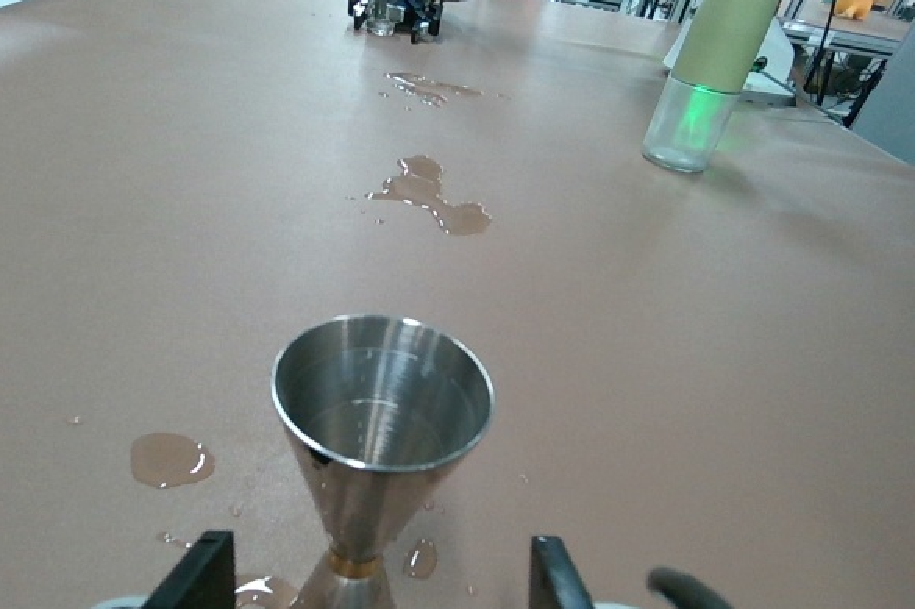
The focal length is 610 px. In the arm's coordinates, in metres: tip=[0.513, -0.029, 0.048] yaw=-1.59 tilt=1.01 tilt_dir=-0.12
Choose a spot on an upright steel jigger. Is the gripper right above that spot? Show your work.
Upright steel jigger: pixel (377, 481)
Where the gripper would land: (379, 587)
Error right in the picture ≈ -0.006 m
Error up in the picture ≈ -0.014 m, ignoring height (the point only appears above the landing spot because of the viewpoint)
Picture right, in the arm's axes = (cos(yaw), sin(yaw)) = (cos(-1.59), sin(-1.59)) = (-0.019, -1.000)
Picture up, in the arm's axes = (-sin(yaw), cos(yaw)) = (1.000, -0.019)
Move = error right · picture right + error up · picture up = -0.006 · (-0.019, -1.000) + (-0.014) · (1.000, -0.019) = (-0.014, 0.006) m
New position = tip + move = (0.513, -0.029) + (-0.014, 0.006) = (0.499, -0.023) m
Distance to move = √((-0.014)² + 0.006²) = 0.015 m
Lined up (within 0.02 m)? 0.015 < 0.02, so yes
